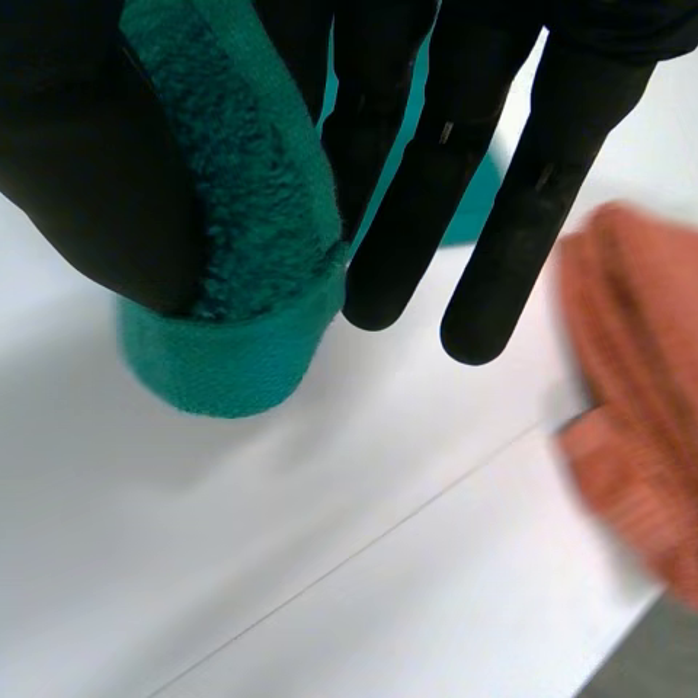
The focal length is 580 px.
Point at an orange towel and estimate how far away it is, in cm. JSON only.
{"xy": [666, 409], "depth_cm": 30.2}
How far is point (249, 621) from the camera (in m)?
0.22
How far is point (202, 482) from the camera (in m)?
0.22
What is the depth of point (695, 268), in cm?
35.3
